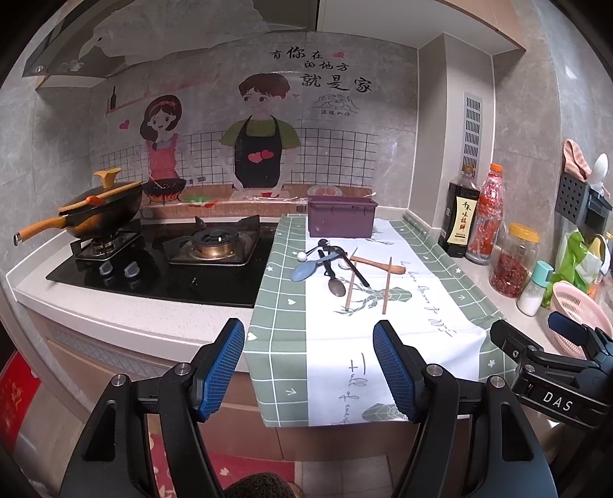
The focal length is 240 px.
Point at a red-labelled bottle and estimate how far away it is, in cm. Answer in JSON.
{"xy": [488, 217], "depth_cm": 49.4}
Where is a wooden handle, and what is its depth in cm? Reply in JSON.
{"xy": [399, 270], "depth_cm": 50.4}
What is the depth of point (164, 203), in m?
0.792
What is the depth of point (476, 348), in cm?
30.1
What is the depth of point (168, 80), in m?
0.567
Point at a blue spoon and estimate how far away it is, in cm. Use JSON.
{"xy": [305, 268], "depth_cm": 47.5}
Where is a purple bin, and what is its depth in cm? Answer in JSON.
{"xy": [333, 217], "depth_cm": 63.7}
